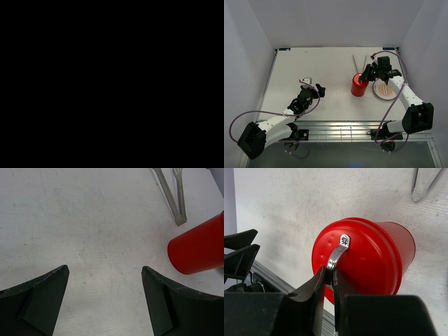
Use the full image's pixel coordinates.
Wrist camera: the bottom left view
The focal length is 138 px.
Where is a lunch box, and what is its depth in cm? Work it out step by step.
Position in the image: (199, 250)
Edges: (192, 228), (214, 268)
Apparent size = √((214 - 192)² + (268 - 228)²) = 46 px
Real size ≈ 9.5 cm
Distance from the camera = focal length × real size / apparent size = 138 × 9.5 / 46 = 28.5 cm
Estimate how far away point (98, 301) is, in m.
0.251
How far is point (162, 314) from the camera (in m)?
0.091
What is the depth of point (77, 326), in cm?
22.4
